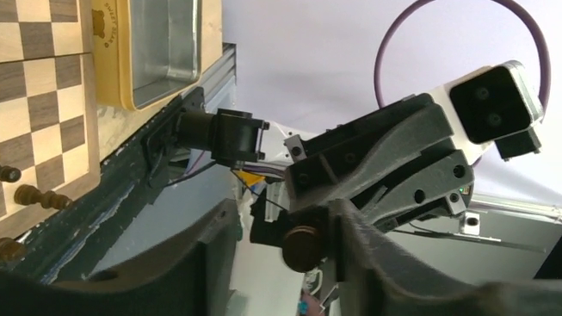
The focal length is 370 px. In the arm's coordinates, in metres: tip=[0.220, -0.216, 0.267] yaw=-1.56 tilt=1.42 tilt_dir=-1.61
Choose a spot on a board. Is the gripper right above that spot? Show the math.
Board: pixel (16, 104)
Where the gripper would land: (288, 205)
Offset right in the picture ≈ 0.093 m (measured parallel to the ground, though from here the point appears left of the landing spot)
Offset up in the picture ≈ -0.070 m (measured parallel to the ground, though from here the point appears above the landing spot)
Picture right, in the arm's axes = (cos(yaw), sin(yaw)) = (cos(-1.56), sin(-1.56)) = (0.011, -1.000)
Picture up, in the arm's axes = (-sin(yaw), cos(yaw)) = (1.000, 0.011)
Move = offset right * picture right + offset up * picture up = 0.093 * (0.011, -1.000) + (-0.070) * (1.000, 0.011) = (-0.069, -0.094) m
New position = tip + move = (0.220, -0.216) + (-0.069, -0.094) = (0.151, -0.310) m
Length of the move = sqrt((-0.069)^2 + (-0.094)^2) = 0.117 m
Lined up (within 0.02 m)? 0.117 >= 0.02, so no
